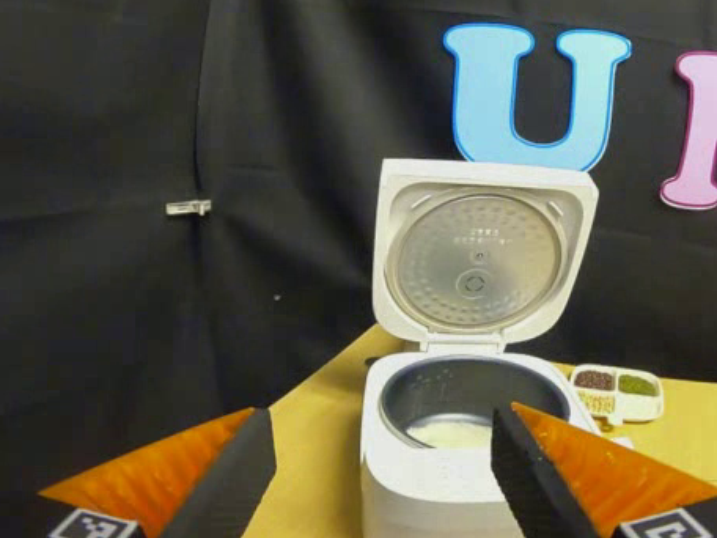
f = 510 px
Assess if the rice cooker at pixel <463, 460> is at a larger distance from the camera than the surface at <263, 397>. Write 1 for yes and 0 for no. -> 0
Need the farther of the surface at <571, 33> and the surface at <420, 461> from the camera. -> The surface at <571, 33> sits farther back.
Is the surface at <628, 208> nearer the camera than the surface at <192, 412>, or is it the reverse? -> The surface at <628, 208> is closest.
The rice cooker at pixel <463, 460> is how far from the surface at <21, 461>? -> Looks like 85.6 centimeters.
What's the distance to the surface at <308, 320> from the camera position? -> I'd estimate 110.8 centimeters.
